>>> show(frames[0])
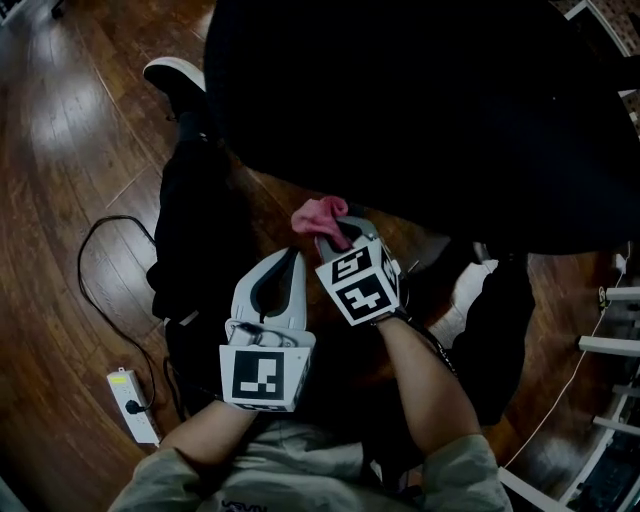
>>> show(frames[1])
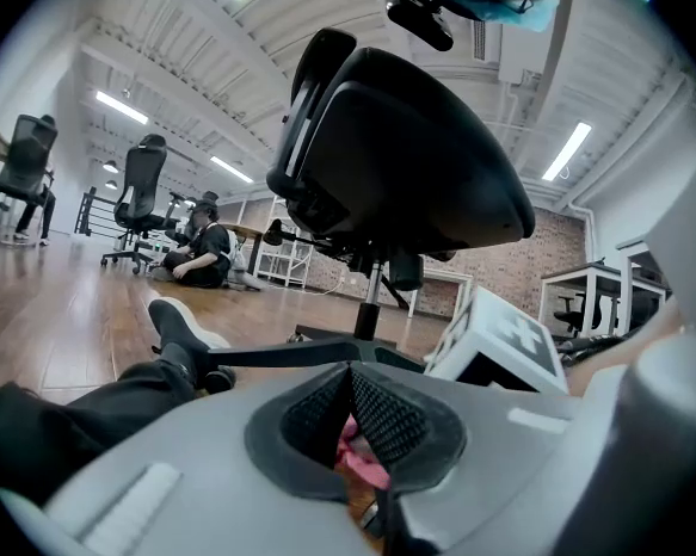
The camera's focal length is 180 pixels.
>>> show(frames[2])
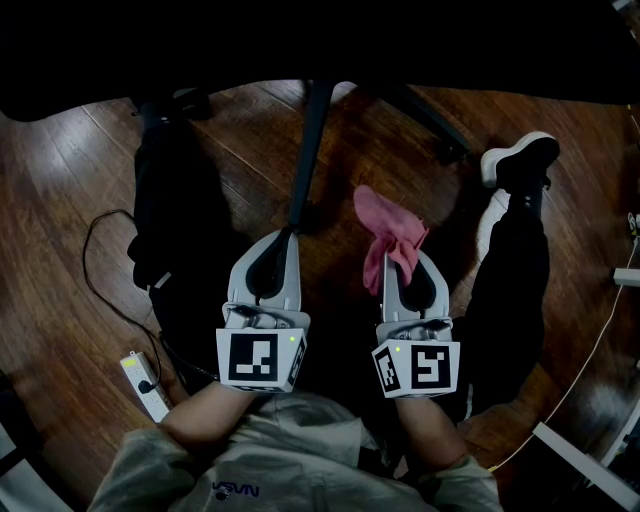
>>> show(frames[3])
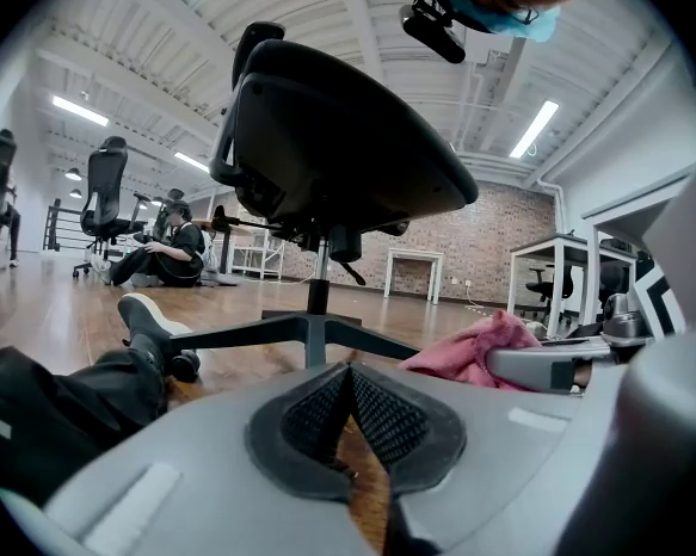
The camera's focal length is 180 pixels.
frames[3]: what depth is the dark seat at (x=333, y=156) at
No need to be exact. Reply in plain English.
The depth of the dark seat at (x=333, y=156) is 0.2 m.
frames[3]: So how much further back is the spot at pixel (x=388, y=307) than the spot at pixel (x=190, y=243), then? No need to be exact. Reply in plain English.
Seen from the camera, the spot at pixel (x=388, y=307) lies further off than the spot at pixel (x=190, y=243) by about 0.6 m.
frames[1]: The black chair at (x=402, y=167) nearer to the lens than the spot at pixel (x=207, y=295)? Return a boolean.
True
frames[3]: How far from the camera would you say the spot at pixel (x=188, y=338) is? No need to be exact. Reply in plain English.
Along the camera's viewing axis, the spot at pixel (x=188, y=338) is 0.3 m out.
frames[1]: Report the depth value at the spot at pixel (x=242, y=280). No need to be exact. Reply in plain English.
From the look of it, the spot at pixel (x=242, y=280) is 1.8 m from the camera.
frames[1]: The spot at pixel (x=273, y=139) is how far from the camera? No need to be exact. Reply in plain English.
The spot at pixel (x=273, y=139) is at a depth of 3.0 m.
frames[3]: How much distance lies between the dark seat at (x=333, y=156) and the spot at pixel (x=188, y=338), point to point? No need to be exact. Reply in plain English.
The real-world distance between the dark seat at (x=333, y=156) and the spot at pixel (x=188, y=338) is approximately 0.4 m.
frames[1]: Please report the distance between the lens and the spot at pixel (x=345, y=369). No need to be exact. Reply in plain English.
The depth of the spot at pixel (x=345, y=369) is 0.1 m.
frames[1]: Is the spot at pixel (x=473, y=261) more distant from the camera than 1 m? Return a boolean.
True
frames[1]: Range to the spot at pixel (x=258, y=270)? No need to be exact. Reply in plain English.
From where the picture was taken, the spot at pixel (x=258, y=270) is about 3.8 m away.
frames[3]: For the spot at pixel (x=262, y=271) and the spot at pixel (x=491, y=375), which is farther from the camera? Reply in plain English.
Between the spot at pixel (x=262, y=271) and the spot at pixel (x=491, y=375), the object deeper in the scene is the spot at pixel (x=262, y=271).
